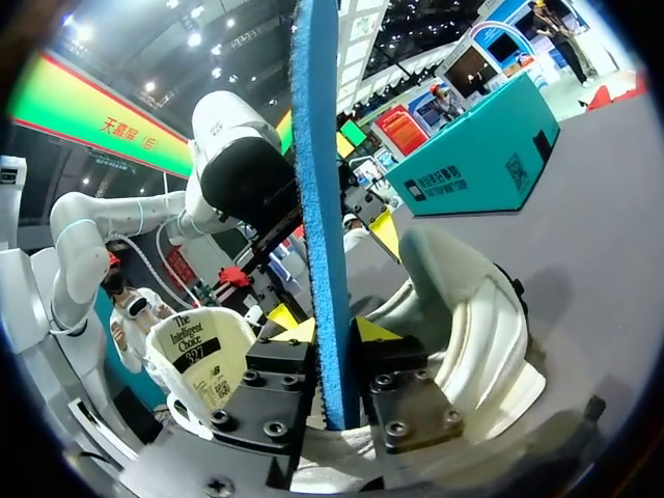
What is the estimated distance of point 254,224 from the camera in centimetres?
19.4

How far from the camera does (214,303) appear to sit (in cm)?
167.8

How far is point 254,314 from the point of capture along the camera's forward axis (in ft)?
6.324

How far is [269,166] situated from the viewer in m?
0.157

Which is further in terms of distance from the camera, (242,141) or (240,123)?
(240,123)

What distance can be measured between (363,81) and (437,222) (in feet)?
30.010

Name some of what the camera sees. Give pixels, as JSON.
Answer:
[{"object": "insole", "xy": [316, 155]}]

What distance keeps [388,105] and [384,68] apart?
66.11 inches

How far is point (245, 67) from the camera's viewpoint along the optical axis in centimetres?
440.7

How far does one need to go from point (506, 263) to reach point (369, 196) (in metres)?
0.164

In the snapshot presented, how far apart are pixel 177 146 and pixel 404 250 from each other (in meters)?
6.872

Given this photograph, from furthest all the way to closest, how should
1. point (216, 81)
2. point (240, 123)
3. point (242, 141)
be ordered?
point (216, 81)
point (240, 123)
point (242, 141)

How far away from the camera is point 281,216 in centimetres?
20.0

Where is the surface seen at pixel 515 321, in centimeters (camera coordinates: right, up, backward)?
(8.0, -3.7, -6.9)

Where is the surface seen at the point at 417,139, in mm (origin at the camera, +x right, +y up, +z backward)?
(2802, 3441, -6719)

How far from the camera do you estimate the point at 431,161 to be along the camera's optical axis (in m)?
0.337

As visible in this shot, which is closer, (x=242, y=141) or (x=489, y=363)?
(x=489, y=363)

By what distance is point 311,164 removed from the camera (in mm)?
62
